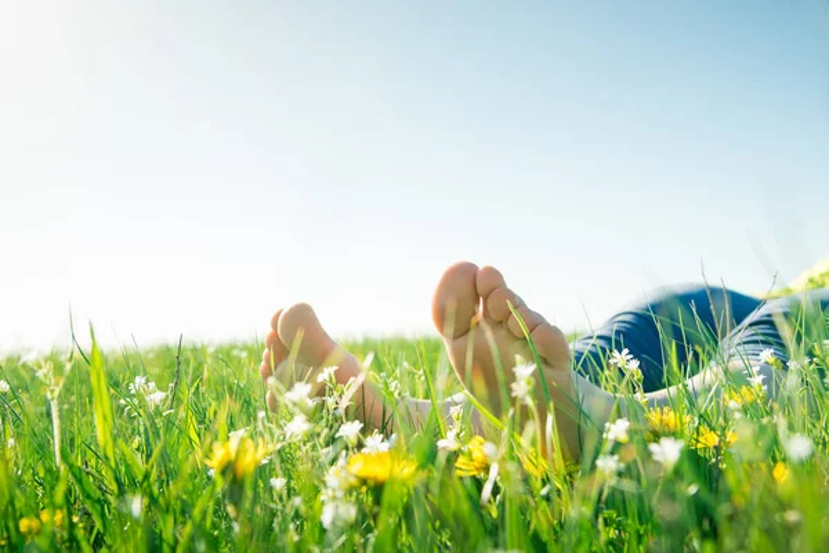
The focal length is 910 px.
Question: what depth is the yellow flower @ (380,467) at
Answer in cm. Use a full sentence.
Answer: Looking through the camera, the yellow flower @ (380,467) is about 51.7 centimeters away.

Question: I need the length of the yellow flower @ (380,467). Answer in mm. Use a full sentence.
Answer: The true length of the yellow flower @ (380,467), not its pixel size, is 40 millimeters.

